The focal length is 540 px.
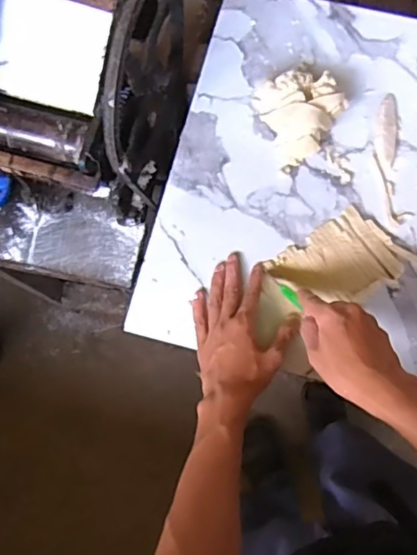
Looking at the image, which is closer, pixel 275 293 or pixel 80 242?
pixel 275 293

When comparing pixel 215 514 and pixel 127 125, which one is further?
pixel 127 125

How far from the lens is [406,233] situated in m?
0.64

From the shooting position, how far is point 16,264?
0.93 metres

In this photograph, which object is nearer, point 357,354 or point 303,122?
point 357,354

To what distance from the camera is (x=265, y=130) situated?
689mm

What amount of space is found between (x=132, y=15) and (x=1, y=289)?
1.09m

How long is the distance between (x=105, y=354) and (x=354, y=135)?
101.9 centimetres

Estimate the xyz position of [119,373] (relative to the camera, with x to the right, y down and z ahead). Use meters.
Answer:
(-0.248, 0.272, 1.505)

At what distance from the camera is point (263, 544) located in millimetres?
618

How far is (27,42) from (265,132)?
33.5cm

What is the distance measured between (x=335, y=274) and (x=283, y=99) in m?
0.23

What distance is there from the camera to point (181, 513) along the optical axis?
41.7cm

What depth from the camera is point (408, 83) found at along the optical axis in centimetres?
69.4

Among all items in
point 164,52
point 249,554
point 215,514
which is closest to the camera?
point 215,514

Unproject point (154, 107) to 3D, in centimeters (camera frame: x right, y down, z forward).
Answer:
(-8.3, -26.2, 84.3)

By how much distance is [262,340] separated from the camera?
0.61 m

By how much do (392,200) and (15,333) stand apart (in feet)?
3.81

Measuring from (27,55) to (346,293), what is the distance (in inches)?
20.40

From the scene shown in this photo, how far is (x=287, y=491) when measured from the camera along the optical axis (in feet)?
3.90

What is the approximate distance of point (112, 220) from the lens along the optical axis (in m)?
0.91

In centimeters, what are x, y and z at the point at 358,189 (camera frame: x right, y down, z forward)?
(18.6, -10.8, 66.1)

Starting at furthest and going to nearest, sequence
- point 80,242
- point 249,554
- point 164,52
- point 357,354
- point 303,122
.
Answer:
point 80,242 > point 164,52 > point 303,122 > point 249,554 > point 357,354
